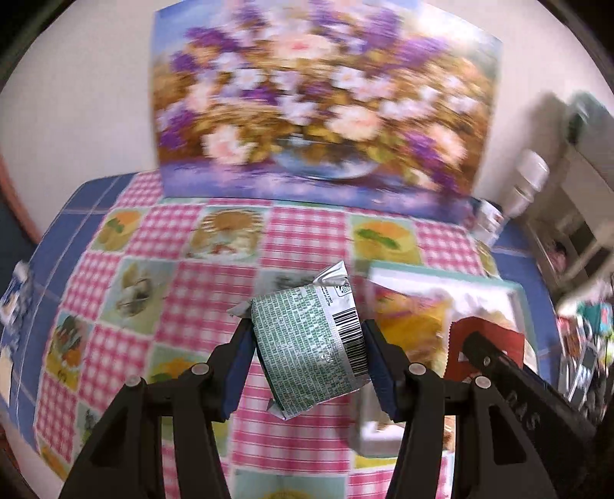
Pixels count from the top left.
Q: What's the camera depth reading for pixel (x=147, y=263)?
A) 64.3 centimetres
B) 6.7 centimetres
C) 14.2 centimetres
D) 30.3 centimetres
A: D) 30.3 centimetres
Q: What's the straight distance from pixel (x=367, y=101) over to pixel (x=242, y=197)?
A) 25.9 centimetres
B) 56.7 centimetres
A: A) 25.9 centimetres
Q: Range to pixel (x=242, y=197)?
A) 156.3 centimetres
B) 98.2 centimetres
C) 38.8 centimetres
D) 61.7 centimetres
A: C) 38.8 centimetres
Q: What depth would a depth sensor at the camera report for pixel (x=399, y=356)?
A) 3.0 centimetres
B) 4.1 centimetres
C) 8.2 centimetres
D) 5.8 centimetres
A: C) 8.2 centimetres
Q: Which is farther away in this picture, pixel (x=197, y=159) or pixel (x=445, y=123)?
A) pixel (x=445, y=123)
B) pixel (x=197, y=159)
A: B) pixel (x=197, y=159)
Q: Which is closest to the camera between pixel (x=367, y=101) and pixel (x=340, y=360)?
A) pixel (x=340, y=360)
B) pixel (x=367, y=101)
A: A) pixel (x=340, y=360)
